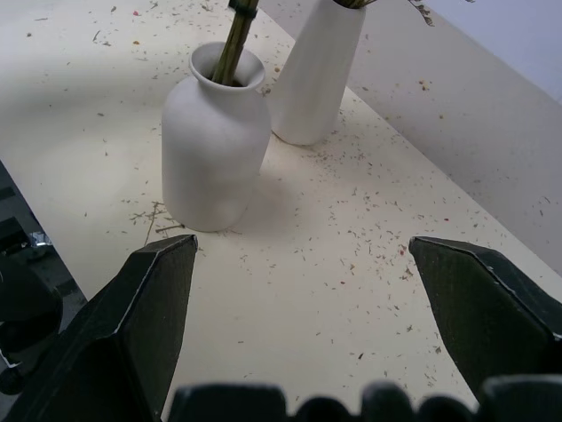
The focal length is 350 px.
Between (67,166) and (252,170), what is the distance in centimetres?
16.6

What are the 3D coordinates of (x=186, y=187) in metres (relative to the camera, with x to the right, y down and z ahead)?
(-0.068, -0.017, 0.253)

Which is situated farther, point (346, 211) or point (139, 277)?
point (346, 211)

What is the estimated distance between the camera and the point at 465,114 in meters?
0.53

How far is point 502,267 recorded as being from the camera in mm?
74

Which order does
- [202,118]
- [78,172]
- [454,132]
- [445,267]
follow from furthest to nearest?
[454,132] → [78,172] → [202,118] → [445,267]

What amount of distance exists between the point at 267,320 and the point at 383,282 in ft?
0.38

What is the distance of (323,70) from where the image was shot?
1.036 feet

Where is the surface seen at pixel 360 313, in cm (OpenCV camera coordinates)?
(6.7, 8.6, 29.7)

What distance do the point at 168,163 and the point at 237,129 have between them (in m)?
0.07

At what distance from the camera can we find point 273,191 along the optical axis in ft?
1.13

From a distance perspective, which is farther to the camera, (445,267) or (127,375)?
(445,267)

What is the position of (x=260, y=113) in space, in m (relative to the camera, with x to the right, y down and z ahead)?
(-0.013, -0.063, 0.228)

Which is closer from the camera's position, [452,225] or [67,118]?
[67,118]

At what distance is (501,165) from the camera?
1.567 feet

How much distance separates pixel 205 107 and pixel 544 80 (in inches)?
27.19

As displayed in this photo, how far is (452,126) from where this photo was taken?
0.50 metres

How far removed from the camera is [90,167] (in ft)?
0.98

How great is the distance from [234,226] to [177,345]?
225 millimetres

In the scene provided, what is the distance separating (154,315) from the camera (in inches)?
2.79

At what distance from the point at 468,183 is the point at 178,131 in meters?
0.37

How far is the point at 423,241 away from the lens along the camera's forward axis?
102 millimetres

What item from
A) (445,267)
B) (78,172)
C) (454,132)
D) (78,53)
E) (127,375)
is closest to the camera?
(127,375)
